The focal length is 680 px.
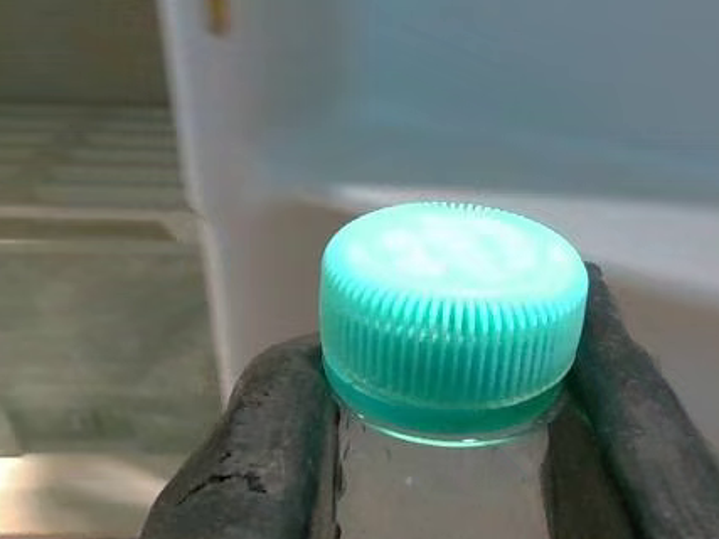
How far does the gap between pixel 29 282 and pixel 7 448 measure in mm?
194

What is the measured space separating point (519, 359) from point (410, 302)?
0.013 meters

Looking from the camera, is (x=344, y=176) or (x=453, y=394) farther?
(x=344, y=176)

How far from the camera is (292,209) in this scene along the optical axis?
0.757 ft

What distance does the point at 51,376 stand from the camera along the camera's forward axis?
23.02 inches

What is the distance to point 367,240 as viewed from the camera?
0.080 metres

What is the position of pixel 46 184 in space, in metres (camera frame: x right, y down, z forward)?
(-0.238, -0.064, 0.532)

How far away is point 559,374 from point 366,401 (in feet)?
0.070

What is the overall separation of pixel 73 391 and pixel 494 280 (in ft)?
1.948

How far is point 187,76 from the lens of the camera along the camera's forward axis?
0.209m

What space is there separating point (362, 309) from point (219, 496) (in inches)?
0.92

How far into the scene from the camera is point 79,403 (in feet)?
1.971

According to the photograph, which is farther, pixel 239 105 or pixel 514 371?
pixel 239 105

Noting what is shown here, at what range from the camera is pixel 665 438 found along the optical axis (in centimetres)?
6.2

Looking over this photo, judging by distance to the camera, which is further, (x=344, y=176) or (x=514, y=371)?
(x=344, y=176)

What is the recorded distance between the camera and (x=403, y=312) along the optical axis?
0.069 metres

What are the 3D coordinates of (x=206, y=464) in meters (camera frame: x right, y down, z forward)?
(-0.015, 0.019, 0.064)

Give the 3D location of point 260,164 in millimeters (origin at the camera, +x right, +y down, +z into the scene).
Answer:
(-32, -34, 226)

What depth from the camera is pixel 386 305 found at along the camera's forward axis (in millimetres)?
70

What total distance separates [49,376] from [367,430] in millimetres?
578

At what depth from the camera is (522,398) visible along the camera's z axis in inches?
2.79
